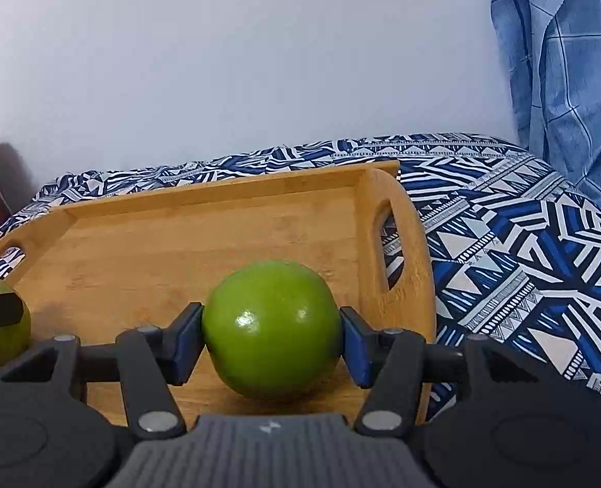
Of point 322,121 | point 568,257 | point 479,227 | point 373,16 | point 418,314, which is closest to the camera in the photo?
point 418,314

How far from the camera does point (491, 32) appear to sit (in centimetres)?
47.1

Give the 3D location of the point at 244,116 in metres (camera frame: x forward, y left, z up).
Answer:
(0.571, 0.086, 0.198)

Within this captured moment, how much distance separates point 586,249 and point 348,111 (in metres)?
0.41

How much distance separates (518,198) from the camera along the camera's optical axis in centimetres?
31.0

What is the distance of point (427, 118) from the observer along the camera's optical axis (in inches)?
21.84

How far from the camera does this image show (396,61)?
0.51m

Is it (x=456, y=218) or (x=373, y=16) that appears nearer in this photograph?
(x=456, y=218)

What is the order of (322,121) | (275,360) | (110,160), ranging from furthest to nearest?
(110,160), (322,121), (275,360)

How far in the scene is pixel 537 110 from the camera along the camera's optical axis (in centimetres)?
47.0

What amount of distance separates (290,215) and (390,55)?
0.35m

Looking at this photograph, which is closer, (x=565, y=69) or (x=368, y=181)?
(x=368, y=181)

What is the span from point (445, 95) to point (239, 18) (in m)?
0.34

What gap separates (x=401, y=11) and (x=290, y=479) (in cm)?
58.0

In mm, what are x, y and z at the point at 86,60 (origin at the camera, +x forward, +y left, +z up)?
(520, 359, 308)

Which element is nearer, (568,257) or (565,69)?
(568,257)

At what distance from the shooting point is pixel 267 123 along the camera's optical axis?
1.889 feet

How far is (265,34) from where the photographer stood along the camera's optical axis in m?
0.50

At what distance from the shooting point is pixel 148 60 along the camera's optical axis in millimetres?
524

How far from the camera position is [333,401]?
150 mm

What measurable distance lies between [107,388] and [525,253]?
27.3cm

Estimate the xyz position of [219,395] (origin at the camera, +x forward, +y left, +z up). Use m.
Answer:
(0.170, 0.037, -0.073)

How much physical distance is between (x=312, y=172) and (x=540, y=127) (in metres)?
0.40
